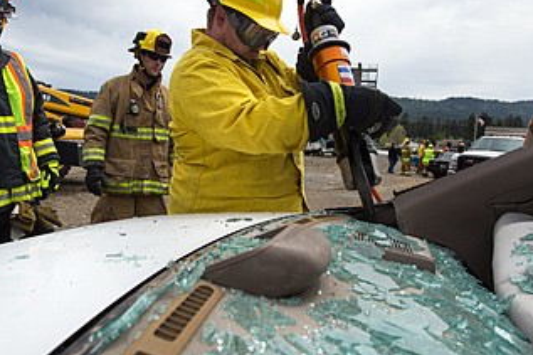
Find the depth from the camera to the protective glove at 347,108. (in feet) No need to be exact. From the viewpoint of this photo, the protective glove at 347,108 is 5 ft away.
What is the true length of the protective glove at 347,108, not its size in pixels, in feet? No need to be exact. The actual length of the protective glove at 347,108 is close to 1 ft.
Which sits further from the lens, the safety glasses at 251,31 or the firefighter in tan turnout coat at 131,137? Between the firefighter in tan turnout coat at 131,137 and the safety glasses at 251,31, the object deeper in the scene is the firefighter in tan turnout coat.
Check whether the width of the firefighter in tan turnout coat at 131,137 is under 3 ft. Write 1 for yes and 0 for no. 1
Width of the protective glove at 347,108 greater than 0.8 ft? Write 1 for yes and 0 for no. 0
